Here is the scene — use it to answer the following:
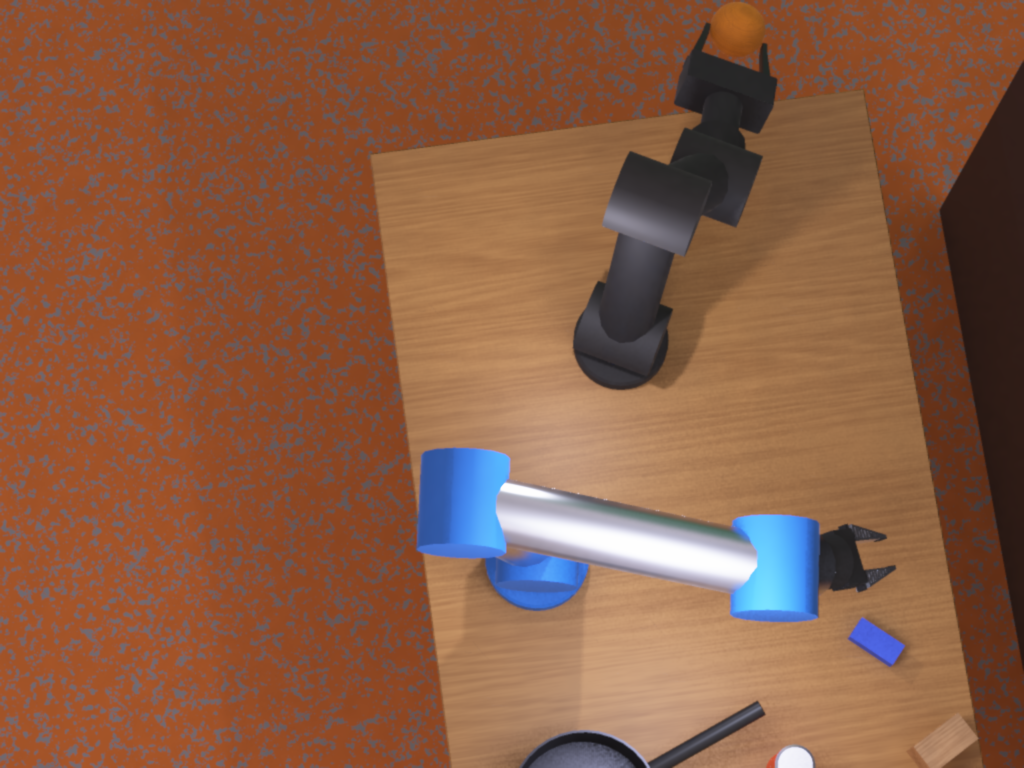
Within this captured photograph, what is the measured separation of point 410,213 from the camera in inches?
146.24

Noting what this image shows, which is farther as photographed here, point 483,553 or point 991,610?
point 991,610

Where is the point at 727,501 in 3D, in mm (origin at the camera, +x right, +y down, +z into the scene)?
(299, 163, 3623)

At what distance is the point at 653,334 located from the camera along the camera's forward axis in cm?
353.0

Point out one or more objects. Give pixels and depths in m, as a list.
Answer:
- block [876, 642]: 3.551 m

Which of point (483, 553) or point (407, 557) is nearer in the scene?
point (483, 553)

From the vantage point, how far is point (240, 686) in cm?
431.2

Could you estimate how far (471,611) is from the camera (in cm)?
358.8

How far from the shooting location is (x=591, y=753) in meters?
3.541

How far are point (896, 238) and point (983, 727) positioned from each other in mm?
846

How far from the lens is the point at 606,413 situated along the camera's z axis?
3.650m

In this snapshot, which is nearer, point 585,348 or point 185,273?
point 585,348

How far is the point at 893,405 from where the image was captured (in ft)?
11.986

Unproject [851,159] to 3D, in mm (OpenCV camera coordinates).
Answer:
(486, -321, 3734)

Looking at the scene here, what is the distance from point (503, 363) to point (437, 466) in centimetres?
52.3

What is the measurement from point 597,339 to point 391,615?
0.965 m

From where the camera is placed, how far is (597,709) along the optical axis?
3558 mm

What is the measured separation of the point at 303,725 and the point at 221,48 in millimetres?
1190
